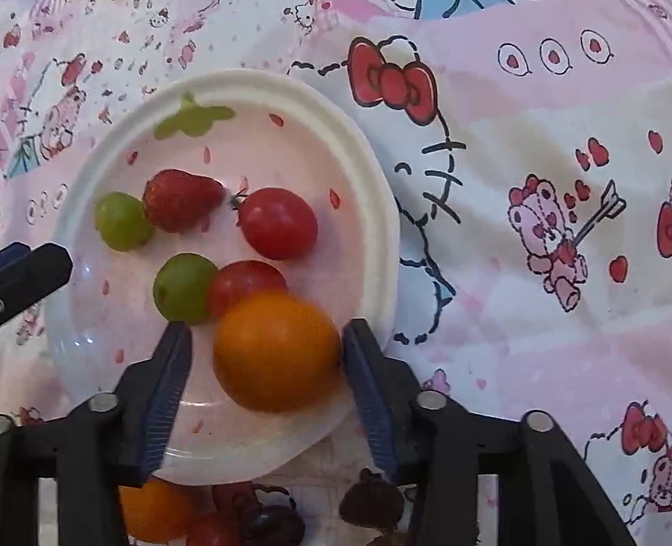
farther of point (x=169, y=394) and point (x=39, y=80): Point (x=39, y=80)
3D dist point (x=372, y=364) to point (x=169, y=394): 50 mm
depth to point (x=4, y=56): 239 mm
